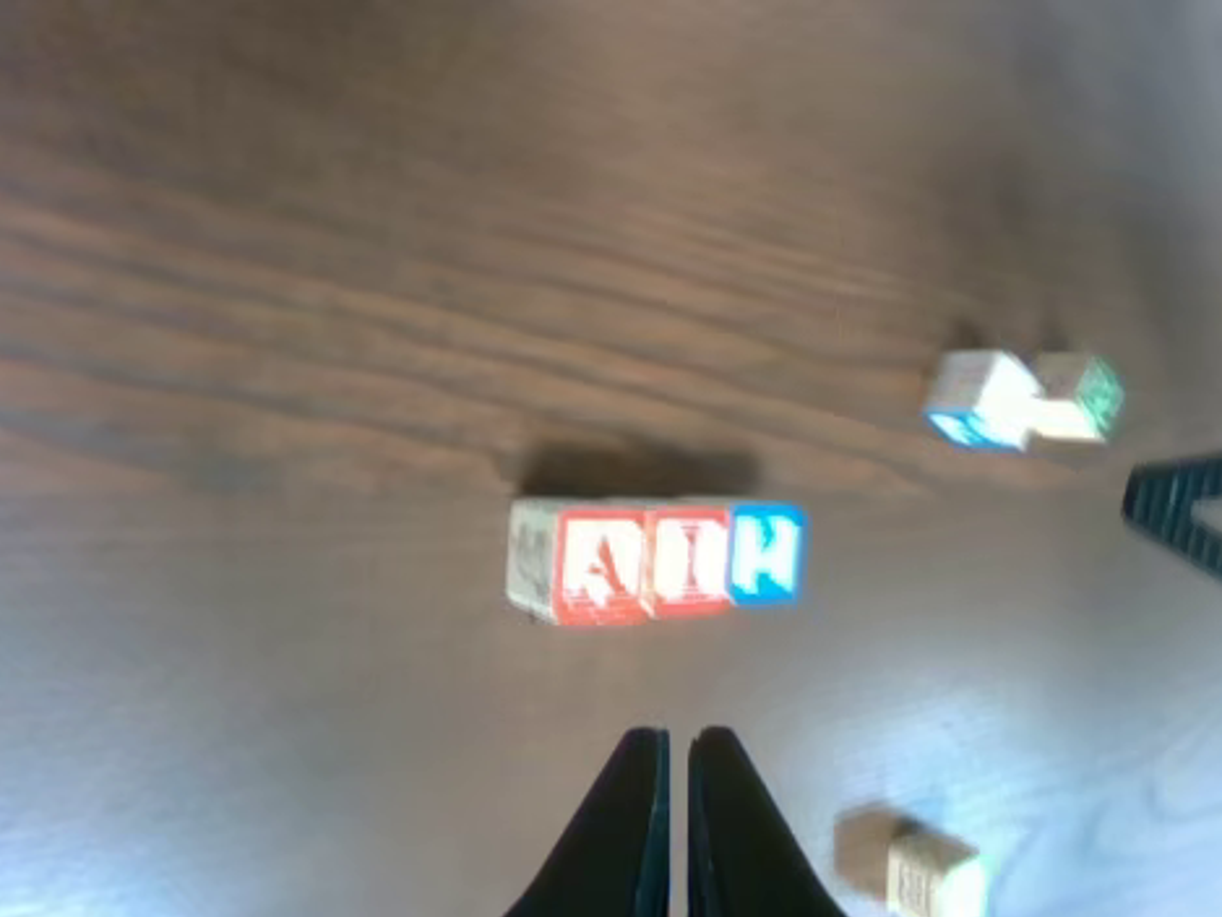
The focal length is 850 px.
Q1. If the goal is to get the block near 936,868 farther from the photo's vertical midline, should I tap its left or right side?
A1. Left.

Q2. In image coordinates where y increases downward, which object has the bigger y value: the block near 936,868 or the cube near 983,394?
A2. The block.

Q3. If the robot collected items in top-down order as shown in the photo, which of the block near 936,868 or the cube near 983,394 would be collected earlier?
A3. The cube.

